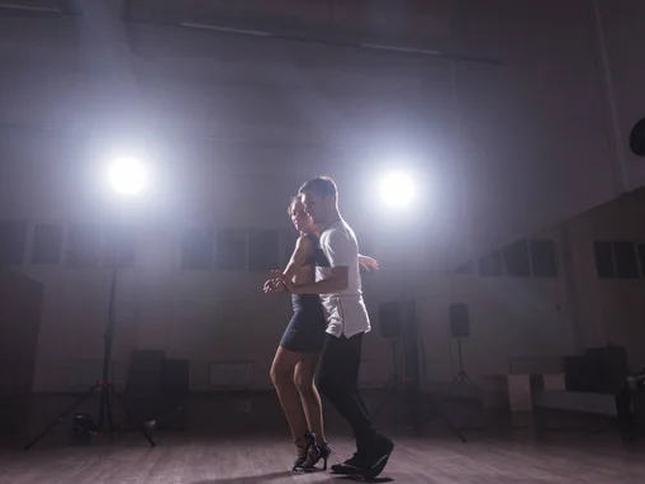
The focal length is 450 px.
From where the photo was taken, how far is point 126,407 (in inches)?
162

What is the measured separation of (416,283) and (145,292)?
4.64 metres

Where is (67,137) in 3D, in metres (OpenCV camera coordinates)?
(-4.04, -1.66, 7.17)

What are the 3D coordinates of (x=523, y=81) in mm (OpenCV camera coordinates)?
(2068, -1646, 4653)

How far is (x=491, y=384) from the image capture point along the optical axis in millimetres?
6139

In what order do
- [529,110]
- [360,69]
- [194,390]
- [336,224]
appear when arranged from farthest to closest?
[194,390], [360,69], [529,110], [336,224]

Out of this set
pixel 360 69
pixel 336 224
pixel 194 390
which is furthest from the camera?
pixel 194 390

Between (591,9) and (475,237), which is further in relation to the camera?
(475,237)

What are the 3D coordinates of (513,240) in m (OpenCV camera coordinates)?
(2.06, -0.02, 4.88)

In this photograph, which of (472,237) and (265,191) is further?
(265,191)

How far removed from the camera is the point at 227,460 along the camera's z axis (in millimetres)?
2461

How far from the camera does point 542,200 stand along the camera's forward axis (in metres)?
4.38

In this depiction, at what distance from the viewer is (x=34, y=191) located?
7644 mm

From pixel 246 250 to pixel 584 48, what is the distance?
587cm

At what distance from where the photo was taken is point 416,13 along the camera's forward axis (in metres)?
4.88

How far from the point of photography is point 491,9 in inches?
195

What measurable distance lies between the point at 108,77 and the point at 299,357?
477 centimetres

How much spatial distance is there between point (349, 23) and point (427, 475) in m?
4.44

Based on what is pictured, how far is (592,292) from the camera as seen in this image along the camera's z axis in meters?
7.83

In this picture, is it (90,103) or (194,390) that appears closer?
(90,103)

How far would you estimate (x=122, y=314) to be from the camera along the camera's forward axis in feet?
24.5

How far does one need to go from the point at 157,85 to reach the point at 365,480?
526 cm

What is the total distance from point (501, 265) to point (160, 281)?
19.2ft
